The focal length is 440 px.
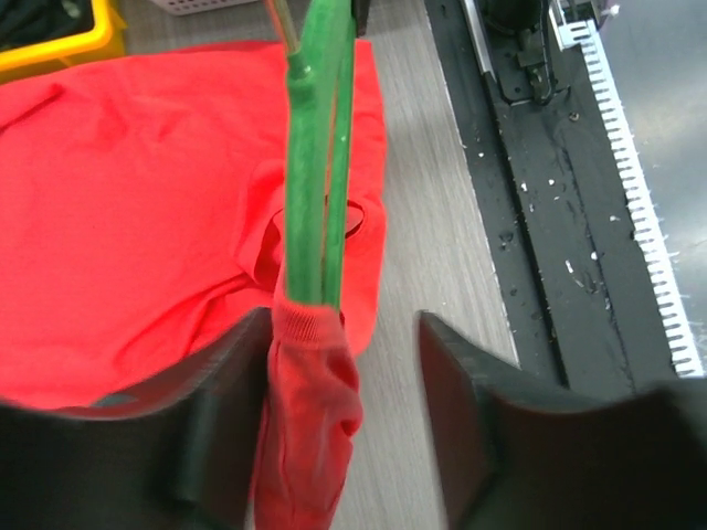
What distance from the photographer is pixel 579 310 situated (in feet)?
1.41

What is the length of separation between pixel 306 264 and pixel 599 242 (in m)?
0.42

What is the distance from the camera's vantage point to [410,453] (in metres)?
0.42

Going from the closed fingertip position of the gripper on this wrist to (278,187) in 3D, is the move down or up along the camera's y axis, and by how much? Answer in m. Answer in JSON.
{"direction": "up", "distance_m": 0.091}

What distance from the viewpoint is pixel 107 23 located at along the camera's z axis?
43.5 centimetres

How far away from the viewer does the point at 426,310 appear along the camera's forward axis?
44.0cm

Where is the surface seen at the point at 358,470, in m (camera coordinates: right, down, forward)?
(0.004, 0.201, 0.426)

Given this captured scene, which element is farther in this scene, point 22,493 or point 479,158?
point 479,158

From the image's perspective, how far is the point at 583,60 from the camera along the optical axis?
457 mm

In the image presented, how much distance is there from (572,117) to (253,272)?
1.191 feet

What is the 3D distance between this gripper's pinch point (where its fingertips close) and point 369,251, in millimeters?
224

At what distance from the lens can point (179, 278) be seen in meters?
0.45

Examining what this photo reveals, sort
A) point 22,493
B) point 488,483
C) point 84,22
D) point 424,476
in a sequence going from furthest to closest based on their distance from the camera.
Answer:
point 84,22 → point 424,476 → point 488,483 → point 22,493

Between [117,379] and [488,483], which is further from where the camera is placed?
[117,379]

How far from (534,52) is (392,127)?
6.53 inches

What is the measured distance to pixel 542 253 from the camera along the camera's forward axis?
1.445 ft

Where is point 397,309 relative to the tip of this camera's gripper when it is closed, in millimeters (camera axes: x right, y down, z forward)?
(47, 25, 293)

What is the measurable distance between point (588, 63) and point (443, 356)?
482 mm

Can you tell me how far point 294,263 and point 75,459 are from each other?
6.1 centimetres

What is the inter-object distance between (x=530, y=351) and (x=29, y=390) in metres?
0.52

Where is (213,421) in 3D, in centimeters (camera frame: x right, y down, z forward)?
(-2.4, 2.7, 7.5)

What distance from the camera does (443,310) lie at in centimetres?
44.0

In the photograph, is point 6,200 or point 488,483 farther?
point 6,200

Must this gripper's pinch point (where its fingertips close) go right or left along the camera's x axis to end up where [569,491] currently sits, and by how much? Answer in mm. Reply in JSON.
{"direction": "right", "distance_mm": 28}

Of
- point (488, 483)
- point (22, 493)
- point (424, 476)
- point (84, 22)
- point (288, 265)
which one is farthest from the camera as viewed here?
point (84, 22)

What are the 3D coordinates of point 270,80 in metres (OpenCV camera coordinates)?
(-0.091, -0.202, 0.466)

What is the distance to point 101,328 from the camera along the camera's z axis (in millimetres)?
449
